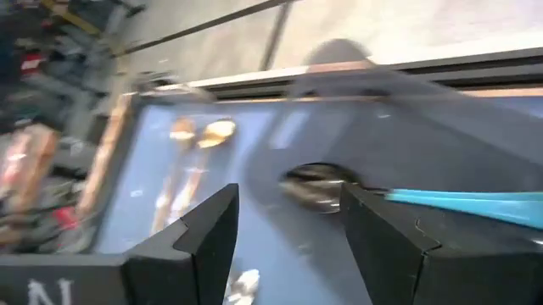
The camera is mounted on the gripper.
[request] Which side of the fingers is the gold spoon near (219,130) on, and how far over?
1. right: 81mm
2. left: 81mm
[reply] 2.
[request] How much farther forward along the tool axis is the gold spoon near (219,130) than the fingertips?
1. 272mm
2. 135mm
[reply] 1.
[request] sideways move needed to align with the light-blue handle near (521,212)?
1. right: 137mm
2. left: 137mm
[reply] 1.
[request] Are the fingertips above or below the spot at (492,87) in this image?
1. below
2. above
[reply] 1.
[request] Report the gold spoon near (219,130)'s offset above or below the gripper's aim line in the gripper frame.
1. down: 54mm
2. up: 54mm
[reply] 1.
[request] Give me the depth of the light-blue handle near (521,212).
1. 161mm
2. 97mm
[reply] 1.
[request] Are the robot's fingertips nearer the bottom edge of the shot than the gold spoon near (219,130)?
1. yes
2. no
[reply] 1.
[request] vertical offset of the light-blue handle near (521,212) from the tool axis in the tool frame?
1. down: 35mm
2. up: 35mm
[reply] 1.
